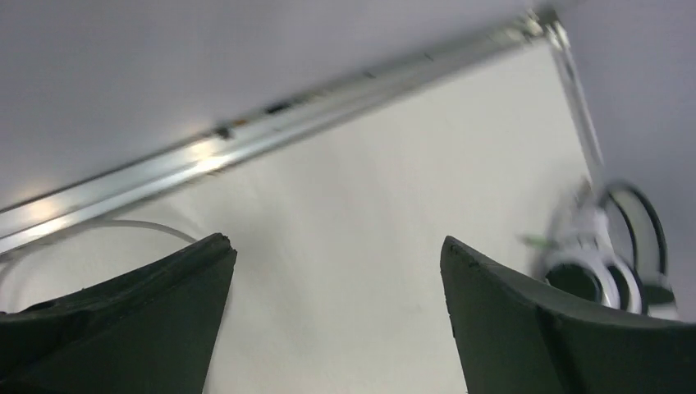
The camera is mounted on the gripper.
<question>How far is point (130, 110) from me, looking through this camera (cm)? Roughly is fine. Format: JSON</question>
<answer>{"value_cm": 26}</answer>
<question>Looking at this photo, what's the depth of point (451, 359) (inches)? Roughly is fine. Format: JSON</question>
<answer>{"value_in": 14}</answer>
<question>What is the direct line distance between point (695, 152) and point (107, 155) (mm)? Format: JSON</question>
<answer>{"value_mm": 578}</answer>
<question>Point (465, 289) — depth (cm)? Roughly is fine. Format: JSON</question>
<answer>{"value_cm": 11}</answer>
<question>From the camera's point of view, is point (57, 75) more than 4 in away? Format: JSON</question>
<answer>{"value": true}</answer>
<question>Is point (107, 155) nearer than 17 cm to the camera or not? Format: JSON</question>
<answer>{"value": false}</answer>
